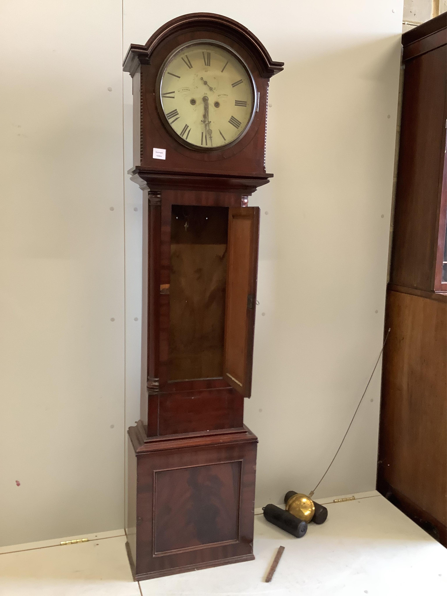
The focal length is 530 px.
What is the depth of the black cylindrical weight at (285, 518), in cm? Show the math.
Opposite edges: (263, 508), (305, 532)
Physical span ≈ 20.0 cm
Apparent span = √((305 − 263)² + (532 − 508)²) = 48 px
Distance = focal length × physical span / apparent span = 530 × 20.0 / 48 = 220.8 cm
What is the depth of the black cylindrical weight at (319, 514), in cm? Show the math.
Opposite edges: (316, 502), (316, 524)
Physical span ≈ 9.1 cm
Apparent span = 524 − 502 = 22 px
Distance = focal length × physical span / apparent span = 530 × 9.1 / 22 = 219.2 cm
